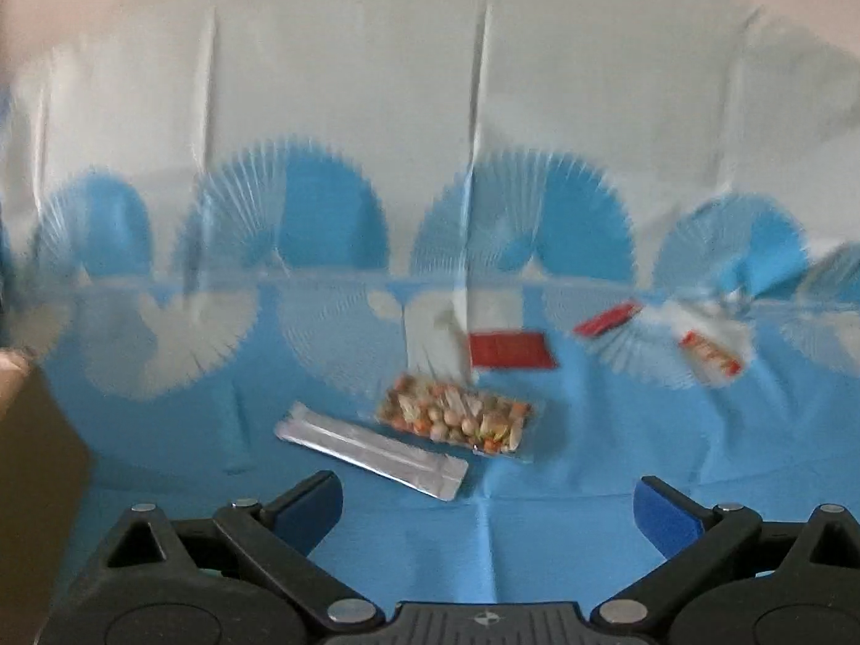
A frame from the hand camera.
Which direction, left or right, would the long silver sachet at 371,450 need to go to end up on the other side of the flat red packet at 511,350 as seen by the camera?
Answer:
Right
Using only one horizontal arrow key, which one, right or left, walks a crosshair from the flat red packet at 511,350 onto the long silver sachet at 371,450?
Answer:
Left
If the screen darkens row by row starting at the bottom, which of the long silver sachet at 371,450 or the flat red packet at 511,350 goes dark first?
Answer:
The long silver sachet
